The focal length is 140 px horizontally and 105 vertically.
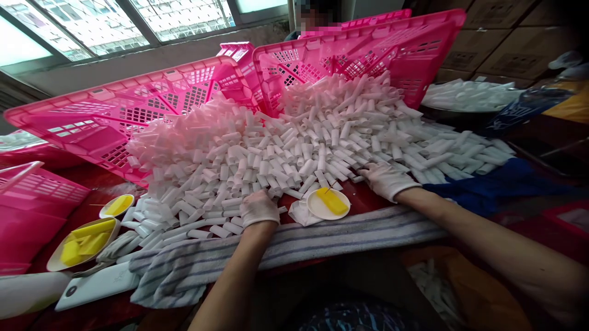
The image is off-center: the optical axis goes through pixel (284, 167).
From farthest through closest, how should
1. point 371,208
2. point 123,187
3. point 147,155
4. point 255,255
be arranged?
point 123,187 > point 147,155 > point 371,208 > point 255,255

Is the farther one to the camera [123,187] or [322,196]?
[123,187]

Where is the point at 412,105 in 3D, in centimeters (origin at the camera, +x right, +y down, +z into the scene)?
(39.6, -25.5, 44.9)

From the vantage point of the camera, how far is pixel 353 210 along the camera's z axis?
0.344 meters

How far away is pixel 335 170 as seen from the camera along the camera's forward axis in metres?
0.409

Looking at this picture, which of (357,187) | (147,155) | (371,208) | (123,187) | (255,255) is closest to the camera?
(255,255)

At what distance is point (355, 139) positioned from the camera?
0.434 metres

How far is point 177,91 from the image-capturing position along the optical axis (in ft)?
1.569

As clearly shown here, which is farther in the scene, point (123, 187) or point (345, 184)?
point (123, 187)

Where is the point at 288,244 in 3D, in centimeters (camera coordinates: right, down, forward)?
(0.7, 22.2, 31.0)

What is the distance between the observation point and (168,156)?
0.462 meters

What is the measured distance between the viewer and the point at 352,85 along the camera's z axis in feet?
1.653

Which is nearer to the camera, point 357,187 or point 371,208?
point 371,208

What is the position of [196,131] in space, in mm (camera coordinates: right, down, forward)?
(-285, -150, 465)

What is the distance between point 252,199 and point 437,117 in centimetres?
72.9

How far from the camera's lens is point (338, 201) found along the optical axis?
1.118 feet

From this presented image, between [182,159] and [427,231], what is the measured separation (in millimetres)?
662

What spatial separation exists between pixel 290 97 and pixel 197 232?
2.053ft

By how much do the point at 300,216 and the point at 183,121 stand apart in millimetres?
526

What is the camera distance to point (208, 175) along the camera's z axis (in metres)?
0.419

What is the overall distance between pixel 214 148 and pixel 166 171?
17.0 centimetres

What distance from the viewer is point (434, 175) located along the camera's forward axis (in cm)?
37.3

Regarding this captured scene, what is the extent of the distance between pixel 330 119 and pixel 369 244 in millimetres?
462
